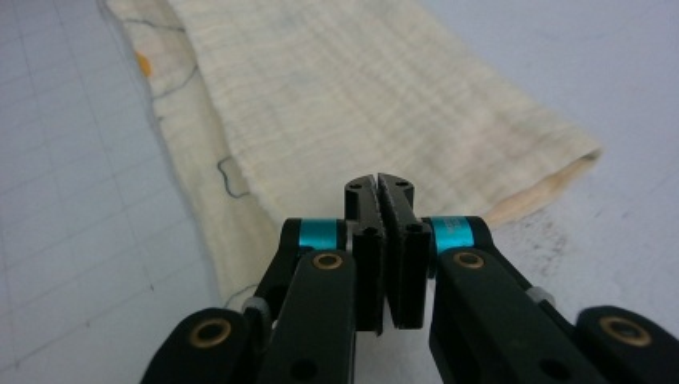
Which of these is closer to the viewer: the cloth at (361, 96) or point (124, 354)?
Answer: point (124, 354)
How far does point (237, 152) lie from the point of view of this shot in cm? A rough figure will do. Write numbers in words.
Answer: sixteen centimetres
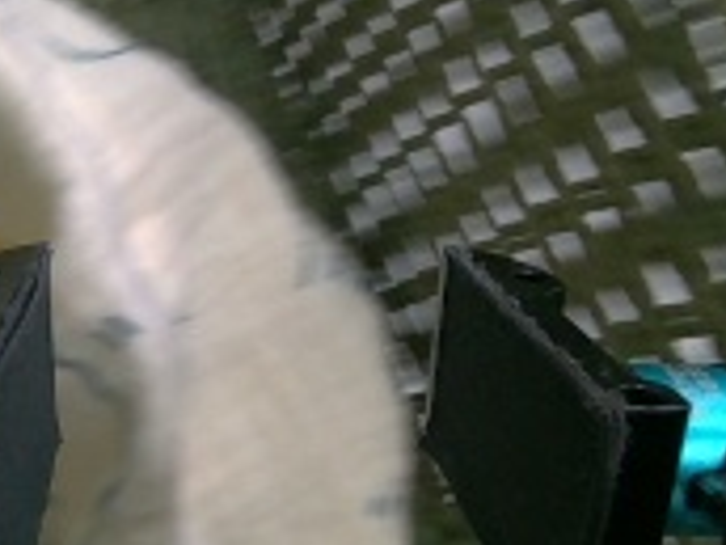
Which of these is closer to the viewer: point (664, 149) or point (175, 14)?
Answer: point (664, 149)
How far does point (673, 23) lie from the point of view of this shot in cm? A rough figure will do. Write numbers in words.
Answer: fifteen centimetres
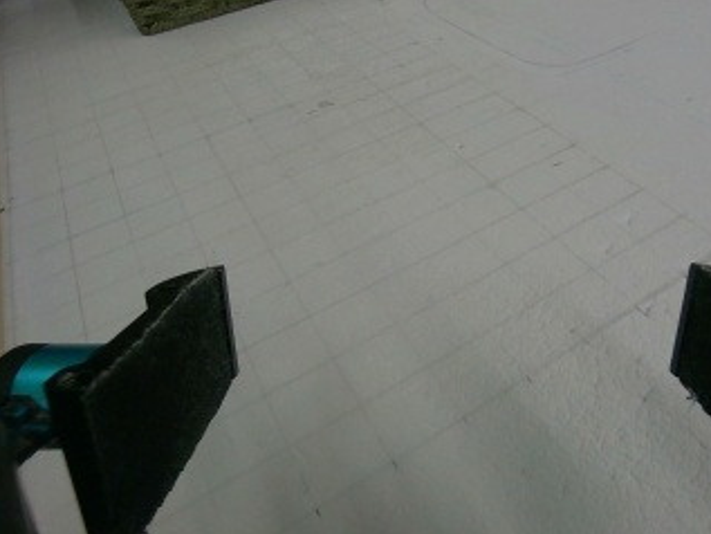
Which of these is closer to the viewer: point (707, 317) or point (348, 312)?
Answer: point (707, 317)
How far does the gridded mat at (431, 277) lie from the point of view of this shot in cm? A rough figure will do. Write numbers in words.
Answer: eighteen centimetres
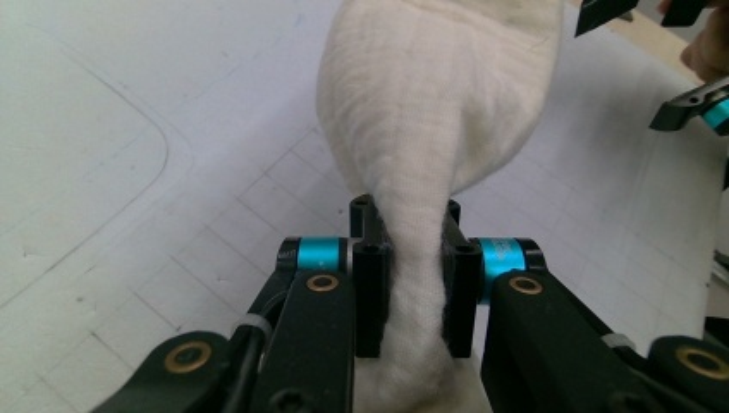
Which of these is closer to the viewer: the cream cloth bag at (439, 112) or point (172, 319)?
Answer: the cream cloth bag at (439, 112)
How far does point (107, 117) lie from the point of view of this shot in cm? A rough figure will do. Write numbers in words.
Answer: eighteen centimetres
